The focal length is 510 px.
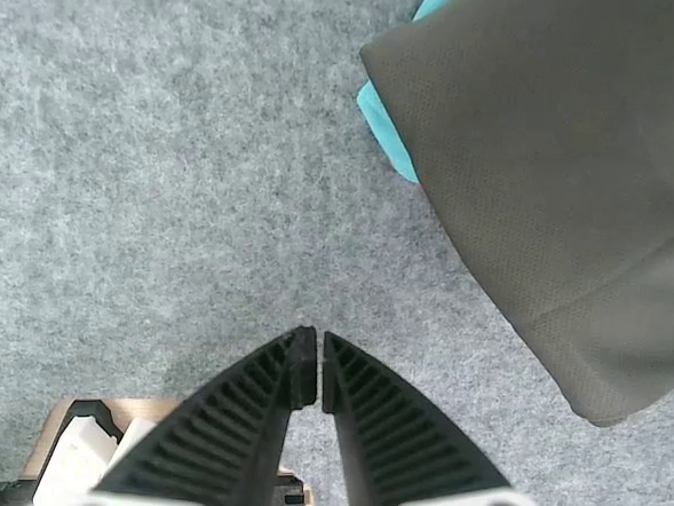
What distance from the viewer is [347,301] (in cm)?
23.7

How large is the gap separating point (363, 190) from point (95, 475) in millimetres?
189

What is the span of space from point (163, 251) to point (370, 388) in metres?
0.148

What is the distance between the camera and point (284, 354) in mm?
123

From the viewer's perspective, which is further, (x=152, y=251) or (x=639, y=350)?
(x=152, y=251)

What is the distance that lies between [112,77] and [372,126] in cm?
10.3

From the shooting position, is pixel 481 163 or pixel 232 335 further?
pixel 232 335

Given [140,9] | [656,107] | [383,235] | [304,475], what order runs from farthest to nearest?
[304,475] → [383,235] → [140,9] → [656,107]

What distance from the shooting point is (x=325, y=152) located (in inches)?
8.35

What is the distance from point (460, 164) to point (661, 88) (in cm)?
6.6

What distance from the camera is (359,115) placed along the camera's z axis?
207 millimetres

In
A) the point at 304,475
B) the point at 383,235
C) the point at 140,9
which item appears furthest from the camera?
the point at 304,475

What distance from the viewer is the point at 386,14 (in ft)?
0.633

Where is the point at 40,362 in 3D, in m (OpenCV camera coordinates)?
(-0.141, 0.052, 0.250)

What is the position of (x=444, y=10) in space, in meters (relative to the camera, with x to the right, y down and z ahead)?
(0.033, -0.074, 0.159)

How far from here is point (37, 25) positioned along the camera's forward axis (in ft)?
0.644

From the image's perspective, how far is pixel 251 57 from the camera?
0.655ft

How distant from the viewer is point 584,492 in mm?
280

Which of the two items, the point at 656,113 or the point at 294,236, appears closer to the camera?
the point at 656,113

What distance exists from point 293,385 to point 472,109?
3.91 inches

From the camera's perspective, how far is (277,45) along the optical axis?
0.648 ft

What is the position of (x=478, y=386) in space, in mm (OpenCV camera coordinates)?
(71, 66, 254)

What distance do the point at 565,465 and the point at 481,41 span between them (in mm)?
227
